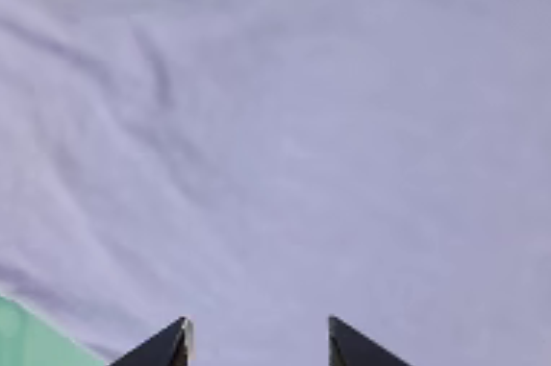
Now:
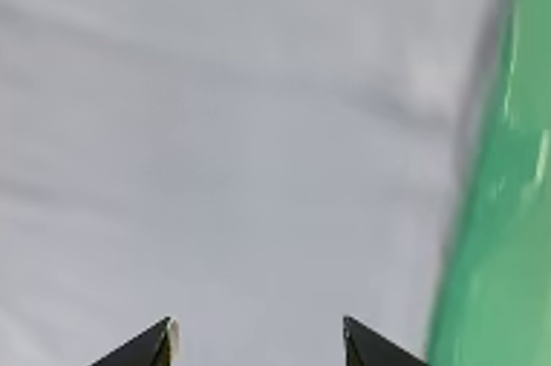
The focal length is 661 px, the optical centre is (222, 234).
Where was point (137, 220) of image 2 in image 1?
[276, 284]
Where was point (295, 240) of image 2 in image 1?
[423, 329]
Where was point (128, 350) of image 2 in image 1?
on the gripper
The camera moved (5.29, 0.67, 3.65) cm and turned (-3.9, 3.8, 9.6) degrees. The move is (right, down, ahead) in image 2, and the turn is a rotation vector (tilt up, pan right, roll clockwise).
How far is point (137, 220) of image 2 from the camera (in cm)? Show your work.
In image 1: (276, 284)
Lens distortion: small
Without the rotation = (276, 284) rotated by (3.9, -3.8, -9.6) degrees = (236, 233)
Shift in x = 236 − 137 = 99 px
Pixels from centre = 236 − 222 = 14 px
Depth = (focal length × move right − pixels from centre × move ahead) / shift = (661 × 5.29 − 14 × 3.65) / 99 = (3496.69 − 51.1) / 99 = 3445.59 / 99 = 34.8 cm
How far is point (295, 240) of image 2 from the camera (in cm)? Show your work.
In image 1: (423, 329)
Lens distortion: small
Without the rotation = (423, 329) rotated by (3.9, -3.8, -9.6) degrees = (384, 252)
Shift in x = 384 − 295 = 89 px
Pixels from centre = 384 − 222 = 162 px
Depth = (focal length × move right − pixels from centre × move ahead) / shift = (661 × 5.29 − 162 × 3.65) / 89 = (3496.69 − 591.3) / 89 = 2905.39 / 89 = 32.6 cm
